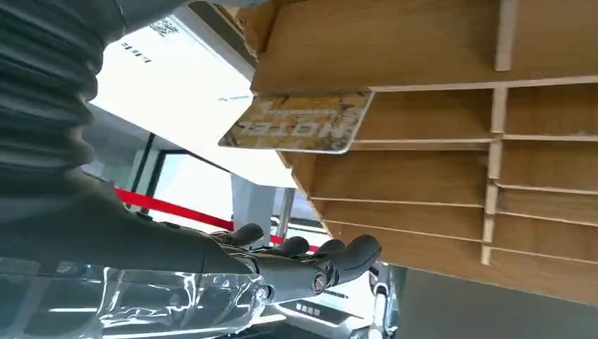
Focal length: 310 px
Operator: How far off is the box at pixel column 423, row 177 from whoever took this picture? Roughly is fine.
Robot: ~16 cm.
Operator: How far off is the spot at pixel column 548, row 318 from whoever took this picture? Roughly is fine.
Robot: ~25 cm.
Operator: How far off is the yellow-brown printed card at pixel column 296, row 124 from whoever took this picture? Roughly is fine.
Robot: ~11 cm.
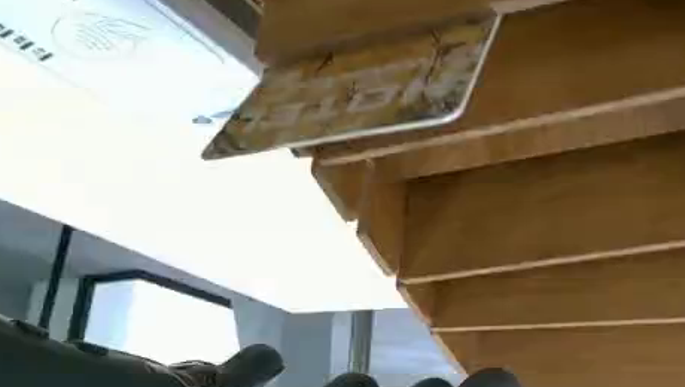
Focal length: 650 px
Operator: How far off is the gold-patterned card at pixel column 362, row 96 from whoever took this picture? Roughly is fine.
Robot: ~12 cm.
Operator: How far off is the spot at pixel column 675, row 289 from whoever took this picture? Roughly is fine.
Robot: ~17 cm.
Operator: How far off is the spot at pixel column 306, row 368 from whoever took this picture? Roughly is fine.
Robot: ~165 cm.
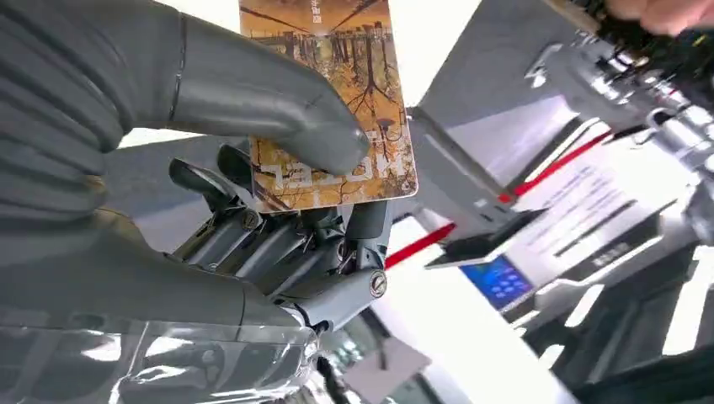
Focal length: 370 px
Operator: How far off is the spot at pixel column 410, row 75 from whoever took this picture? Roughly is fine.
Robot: ~60 cm.
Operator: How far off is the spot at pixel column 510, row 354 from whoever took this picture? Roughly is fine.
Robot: ~313 cm.
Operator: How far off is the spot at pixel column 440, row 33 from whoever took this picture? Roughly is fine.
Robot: ~57 cm.
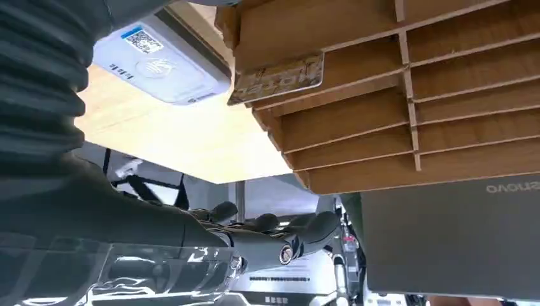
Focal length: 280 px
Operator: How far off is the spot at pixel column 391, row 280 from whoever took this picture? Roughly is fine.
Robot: ~31 cm.
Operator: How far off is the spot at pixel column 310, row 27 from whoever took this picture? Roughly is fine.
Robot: ~16 cm.
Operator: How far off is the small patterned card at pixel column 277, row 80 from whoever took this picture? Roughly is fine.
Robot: ~15 cm.
